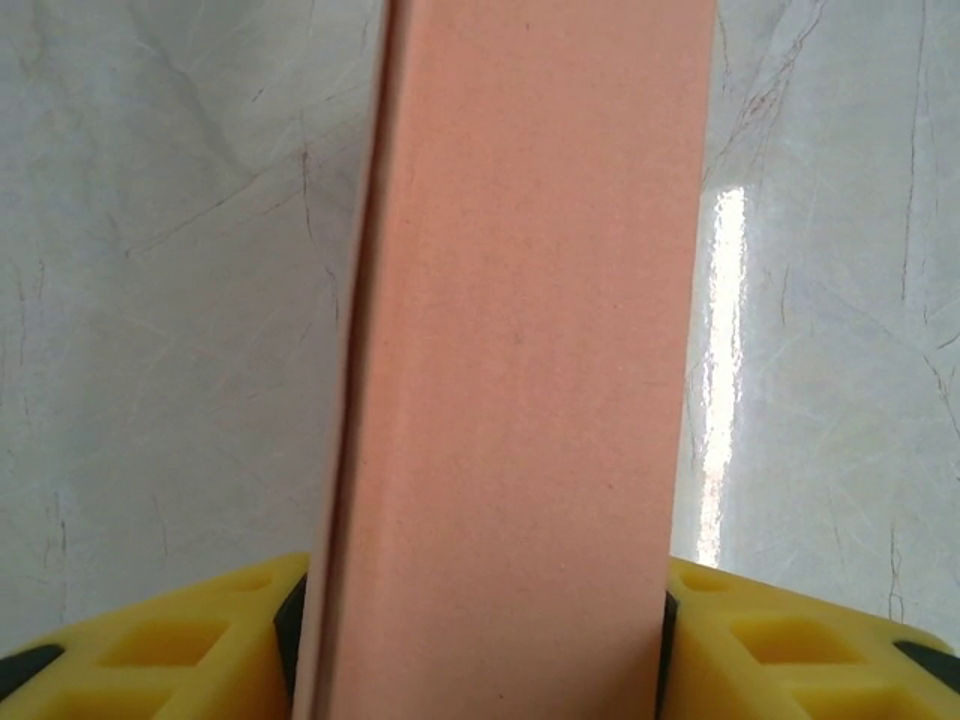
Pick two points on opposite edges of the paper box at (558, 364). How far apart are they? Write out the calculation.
Real size ≈ 3.9 cm
Edge pixels: (348, 345), (683, 376)
Apparent size = √((683 − 348)² + (376 − 345)²) = 336 px
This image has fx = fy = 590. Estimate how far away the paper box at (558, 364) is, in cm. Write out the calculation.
Distance from the camera = focal length × real size ÷ apparent size = 590 × 3.9 ÷ 336 = 6.8 cm
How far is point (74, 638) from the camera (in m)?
0.06
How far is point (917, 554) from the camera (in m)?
0.17
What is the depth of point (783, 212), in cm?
18.0
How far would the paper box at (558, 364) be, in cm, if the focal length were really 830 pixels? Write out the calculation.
Distance from the camera = focal length × real size ÷ apparent size = 830 × 3.9 ÷ 336 = 9.6 cm
